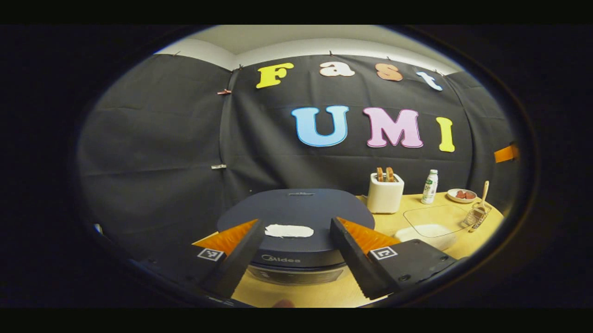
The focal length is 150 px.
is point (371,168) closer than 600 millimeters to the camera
no
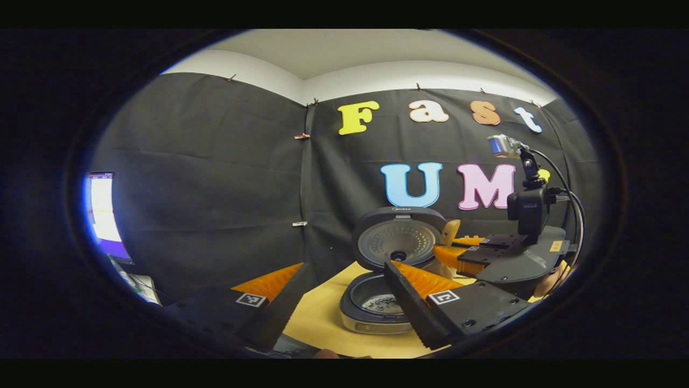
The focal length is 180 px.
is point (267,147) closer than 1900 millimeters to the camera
yes
